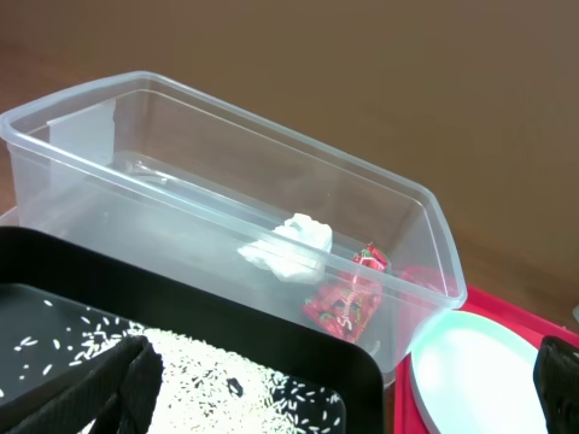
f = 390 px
Give the horizontal offset in the image from the fingertips to the black tray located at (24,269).
21.2 centimeters left
how far do the fingers have to go forward to get to the black tray
around 14.2 centimeters
